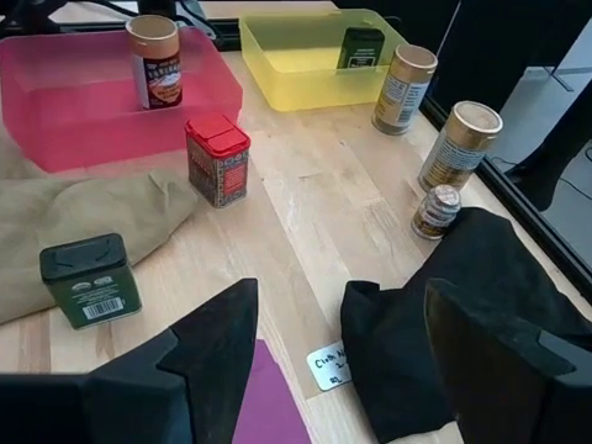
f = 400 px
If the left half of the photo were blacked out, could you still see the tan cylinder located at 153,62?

no

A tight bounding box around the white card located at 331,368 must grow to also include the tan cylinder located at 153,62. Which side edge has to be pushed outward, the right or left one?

left

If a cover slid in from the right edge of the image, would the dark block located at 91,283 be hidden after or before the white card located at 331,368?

after

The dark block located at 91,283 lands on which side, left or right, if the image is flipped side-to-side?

right

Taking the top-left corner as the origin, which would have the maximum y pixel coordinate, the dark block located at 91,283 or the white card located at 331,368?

the white card

